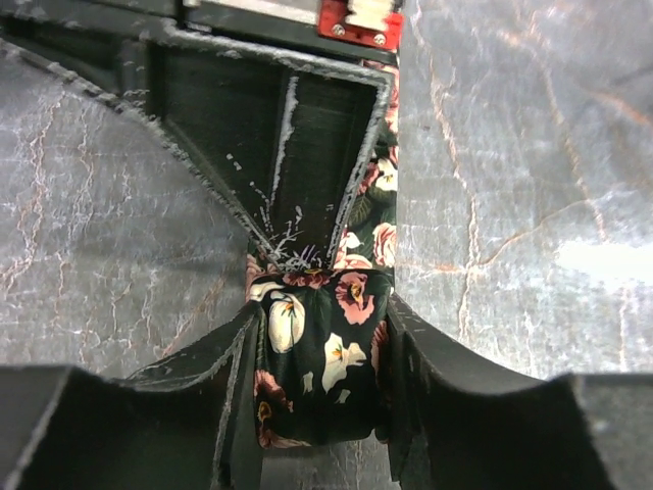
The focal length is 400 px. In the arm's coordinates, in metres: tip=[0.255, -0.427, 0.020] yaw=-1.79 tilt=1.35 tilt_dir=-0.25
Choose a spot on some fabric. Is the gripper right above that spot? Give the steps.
Fabric: pixel (322, 377)
Going straight down, the gripper lands at: (327, 296)
Gap right in the image ~ -0.004 m
Gap up in the image ~ -0.033 m
Image right, in the arm's axes = (cos(yaw), sin(yaw)) = (cos(-1.79), sin(-1.79)) = (-0.217, -0.976)
Image up, in the arm's axes = (-sin(yaw), cos(yaw)) = (0.976, -0.217)
Move = gap right * image right + gap up * image up = -0.004 * (-0.217, -0.976) + (-0.033) * (0.976, -0.217) = (-0.031, 0.011) m
Goal = tip + move = (0.255, -0.427) + (-0.031, 0.011) = (0.224, -0.416) m
Distance to move = sqrt((-0.031)**2 + 0.011**2) = 0.033 m
Lined up (within 0.02 m)? 0.033 >= 0.02, so no
